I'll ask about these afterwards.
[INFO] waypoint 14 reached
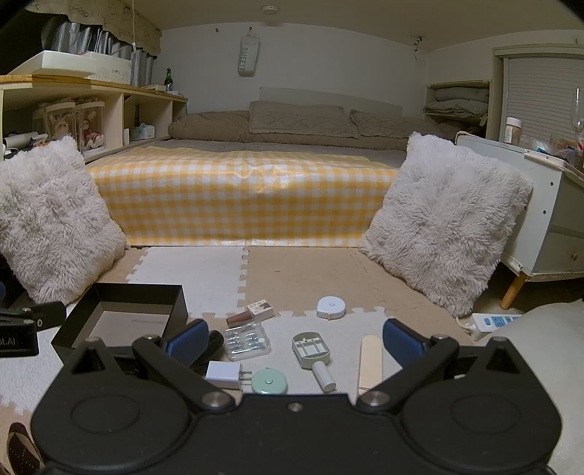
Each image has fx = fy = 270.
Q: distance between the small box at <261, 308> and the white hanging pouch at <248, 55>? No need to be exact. 1.9 metres.
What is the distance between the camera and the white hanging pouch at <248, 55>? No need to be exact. 1.6 metres.
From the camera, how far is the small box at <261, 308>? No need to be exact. 0.5 metres.
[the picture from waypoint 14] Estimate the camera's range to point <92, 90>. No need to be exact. 0.6 metres.
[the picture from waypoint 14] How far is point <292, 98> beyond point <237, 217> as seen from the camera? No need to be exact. 1.1 metres.
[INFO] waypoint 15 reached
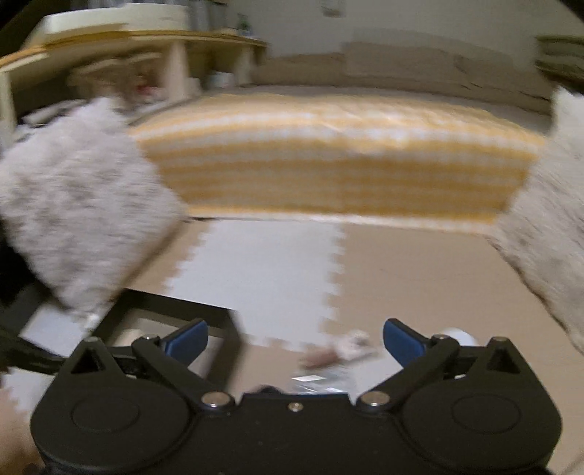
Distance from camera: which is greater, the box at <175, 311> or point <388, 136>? Point <388, 136>.
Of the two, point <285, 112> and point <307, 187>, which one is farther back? Point <307, 187>.
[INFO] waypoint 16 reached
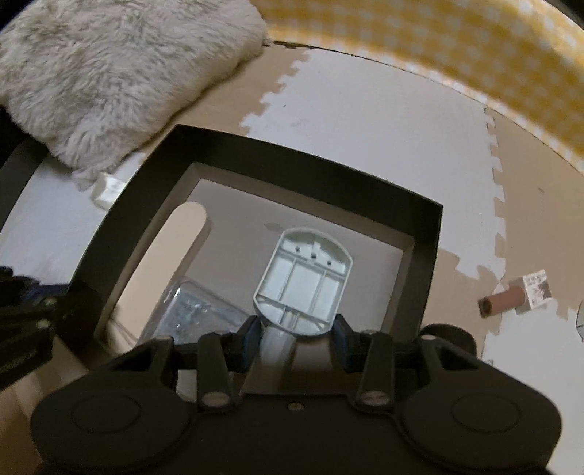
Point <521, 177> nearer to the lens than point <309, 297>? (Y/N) N.
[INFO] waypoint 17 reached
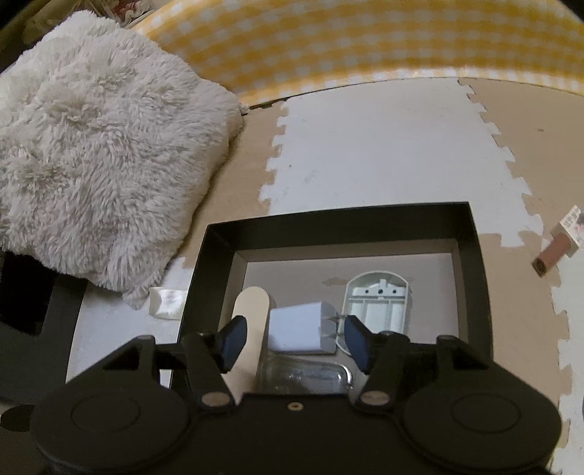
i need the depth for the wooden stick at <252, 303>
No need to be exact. 0.2 metres.
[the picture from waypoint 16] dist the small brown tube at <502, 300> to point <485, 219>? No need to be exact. 0.1 metres.
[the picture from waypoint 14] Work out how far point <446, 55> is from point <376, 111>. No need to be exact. 0.8 metres.
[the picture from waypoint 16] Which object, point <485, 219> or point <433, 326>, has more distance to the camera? Point <485, 219>.
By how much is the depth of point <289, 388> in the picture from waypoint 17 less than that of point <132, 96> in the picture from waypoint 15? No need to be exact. 0.5 metres.
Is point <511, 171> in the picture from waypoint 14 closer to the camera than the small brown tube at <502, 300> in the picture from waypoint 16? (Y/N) N.
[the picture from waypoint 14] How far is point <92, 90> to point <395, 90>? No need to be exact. 2.1 metres.
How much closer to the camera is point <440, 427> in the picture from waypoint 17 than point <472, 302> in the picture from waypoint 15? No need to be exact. 0.3 metres.
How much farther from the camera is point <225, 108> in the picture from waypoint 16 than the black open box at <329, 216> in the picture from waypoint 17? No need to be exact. 0.1 metres.
